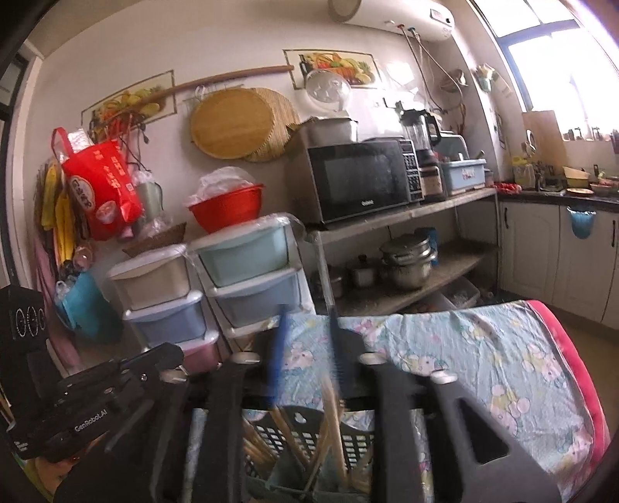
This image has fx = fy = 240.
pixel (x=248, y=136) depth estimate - 94 centimeters
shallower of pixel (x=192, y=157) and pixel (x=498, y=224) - pixel (x=192, y=157)
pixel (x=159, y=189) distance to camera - 89 centimeters
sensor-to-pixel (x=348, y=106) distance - 109 centimeters
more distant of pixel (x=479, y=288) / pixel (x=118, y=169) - pixel (x=479, y=288)
